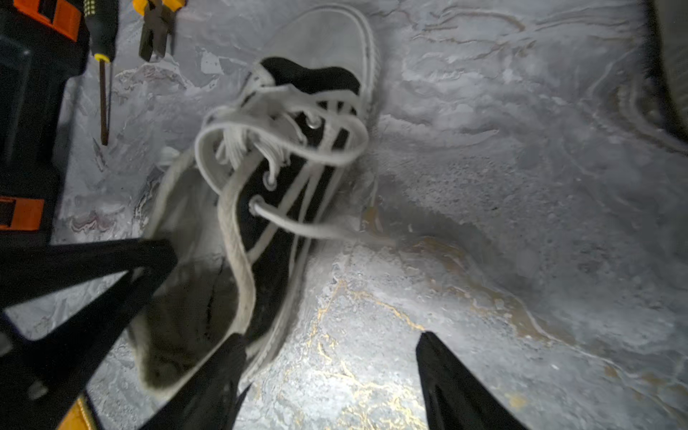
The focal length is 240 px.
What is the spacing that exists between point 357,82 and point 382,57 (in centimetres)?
2.5

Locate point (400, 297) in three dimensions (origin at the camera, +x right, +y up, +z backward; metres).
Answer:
(0.045, -0.055, -0.162)

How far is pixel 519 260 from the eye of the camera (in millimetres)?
143

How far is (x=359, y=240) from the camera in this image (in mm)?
175

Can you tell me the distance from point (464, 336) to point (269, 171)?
0.150 metres

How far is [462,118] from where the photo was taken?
161 mm

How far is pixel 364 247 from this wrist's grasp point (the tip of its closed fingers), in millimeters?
86

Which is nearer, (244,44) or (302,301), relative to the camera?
(302,301)

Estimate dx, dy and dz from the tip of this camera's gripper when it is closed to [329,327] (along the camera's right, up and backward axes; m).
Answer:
(-0.003, -0.029, -0.081)

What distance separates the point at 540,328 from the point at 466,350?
42 mm

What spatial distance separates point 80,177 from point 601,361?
1.631 feet

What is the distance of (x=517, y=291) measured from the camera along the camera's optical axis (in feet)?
0.464

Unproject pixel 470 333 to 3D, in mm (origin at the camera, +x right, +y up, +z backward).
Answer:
(84, -70, -147)

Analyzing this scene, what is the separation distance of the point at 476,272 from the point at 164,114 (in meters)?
0.319

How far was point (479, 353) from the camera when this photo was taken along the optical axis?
145mm

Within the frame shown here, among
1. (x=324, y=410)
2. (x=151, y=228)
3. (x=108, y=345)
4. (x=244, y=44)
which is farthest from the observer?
(x=244, y=44)

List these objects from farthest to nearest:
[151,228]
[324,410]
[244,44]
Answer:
[244,44] → [324,410] → [151,228]

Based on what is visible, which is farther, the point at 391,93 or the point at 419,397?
the point at 391,93

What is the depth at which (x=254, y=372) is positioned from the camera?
0.193 m

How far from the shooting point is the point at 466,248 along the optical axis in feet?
0.500

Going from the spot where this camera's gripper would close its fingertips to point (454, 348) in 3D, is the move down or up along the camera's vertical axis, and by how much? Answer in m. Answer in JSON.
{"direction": "down", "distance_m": 0.029}

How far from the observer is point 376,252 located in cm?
17.0

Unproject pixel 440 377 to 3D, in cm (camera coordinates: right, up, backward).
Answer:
(3.2, -4.7, -7.3)

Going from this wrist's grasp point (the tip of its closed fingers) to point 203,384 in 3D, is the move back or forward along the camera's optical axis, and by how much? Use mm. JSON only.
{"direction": "back", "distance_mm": 29}

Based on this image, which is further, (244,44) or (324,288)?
(244,44)

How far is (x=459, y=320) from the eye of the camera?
0.150m

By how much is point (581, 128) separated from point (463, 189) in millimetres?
69
